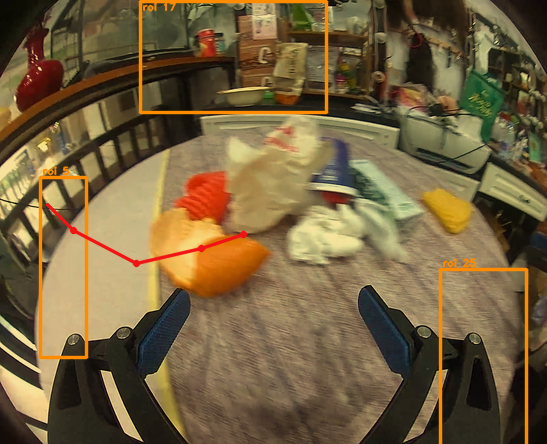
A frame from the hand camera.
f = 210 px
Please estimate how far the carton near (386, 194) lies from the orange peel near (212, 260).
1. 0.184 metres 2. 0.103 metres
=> 1.
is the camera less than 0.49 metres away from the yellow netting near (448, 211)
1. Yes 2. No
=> 1.
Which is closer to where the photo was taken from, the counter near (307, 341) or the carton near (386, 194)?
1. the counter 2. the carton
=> 1.
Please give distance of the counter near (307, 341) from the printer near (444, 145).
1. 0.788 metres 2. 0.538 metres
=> 1.
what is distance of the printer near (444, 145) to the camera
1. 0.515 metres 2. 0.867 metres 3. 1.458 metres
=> 1.
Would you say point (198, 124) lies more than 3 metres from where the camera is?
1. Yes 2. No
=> 2.
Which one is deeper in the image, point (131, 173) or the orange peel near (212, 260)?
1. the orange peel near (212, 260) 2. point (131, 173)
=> 2.
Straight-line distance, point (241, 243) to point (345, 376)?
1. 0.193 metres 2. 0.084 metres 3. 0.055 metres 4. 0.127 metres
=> 4.
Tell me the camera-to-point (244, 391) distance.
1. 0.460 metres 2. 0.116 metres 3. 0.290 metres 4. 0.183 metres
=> 2.
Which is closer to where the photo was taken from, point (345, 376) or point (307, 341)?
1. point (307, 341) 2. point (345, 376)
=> 2.
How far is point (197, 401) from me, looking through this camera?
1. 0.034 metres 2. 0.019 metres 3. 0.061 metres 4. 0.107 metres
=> 4.
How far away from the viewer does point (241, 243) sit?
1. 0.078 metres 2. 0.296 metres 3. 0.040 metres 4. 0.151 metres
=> 4.
